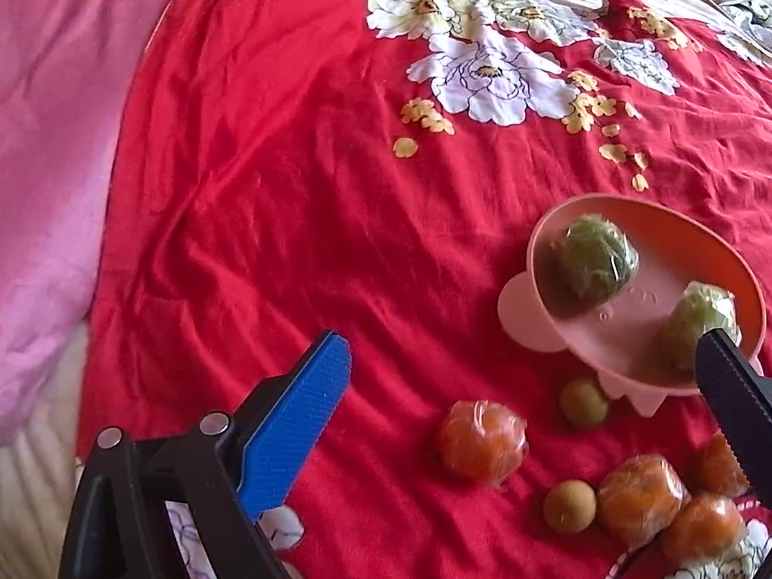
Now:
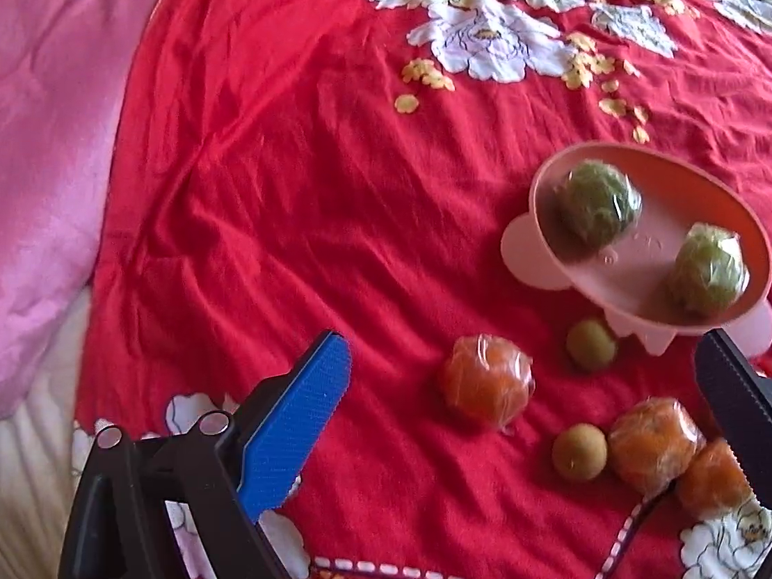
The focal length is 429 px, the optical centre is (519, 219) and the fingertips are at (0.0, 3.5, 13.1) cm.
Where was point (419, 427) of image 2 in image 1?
[417, 484]
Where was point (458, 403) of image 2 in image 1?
[455, 465]
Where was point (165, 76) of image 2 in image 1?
[160, 111]
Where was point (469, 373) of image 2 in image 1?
[465, 439]
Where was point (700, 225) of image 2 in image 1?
[695, 284]
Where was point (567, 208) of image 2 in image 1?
[564, 266]
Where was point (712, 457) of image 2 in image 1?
[696, 512]
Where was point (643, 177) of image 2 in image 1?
[641, 231]
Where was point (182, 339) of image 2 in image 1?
[181, 386]
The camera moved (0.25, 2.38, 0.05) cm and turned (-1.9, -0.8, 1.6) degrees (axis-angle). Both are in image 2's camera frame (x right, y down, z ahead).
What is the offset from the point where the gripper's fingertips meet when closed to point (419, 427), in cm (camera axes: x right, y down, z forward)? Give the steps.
Match in image 1: (417, 484)
Lens distortion: too large to triangulate
Estimated depth ~ 15.9 cm
Right of the camera ~ -4.1 cm
Down from the camera ~ 8.6 cm
From the fingertips = (right, down, depth) - fingertips = (-4.1, 8.6, 15.9) - (0.0, 3.5, 13.1) = (-4.1, 5.1, 2.8) cm
Between the fingers? no
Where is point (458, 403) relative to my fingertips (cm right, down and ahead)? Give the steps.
Match in image 1: (455, 465)
Lens distortion: too large to triangulate
Estimated depth ~ 16.0 cm
Right of the camera ~ -2.4 cm
Down from the camera ~ 7.4 cm
From the fingertips = (right, down, depth) - fingertips = (-2.4, 7.4, 16.0) - (0.0, 3.5, 13.1) = (-2.4, 3.9, 2.9) cm
Between the fingers? no
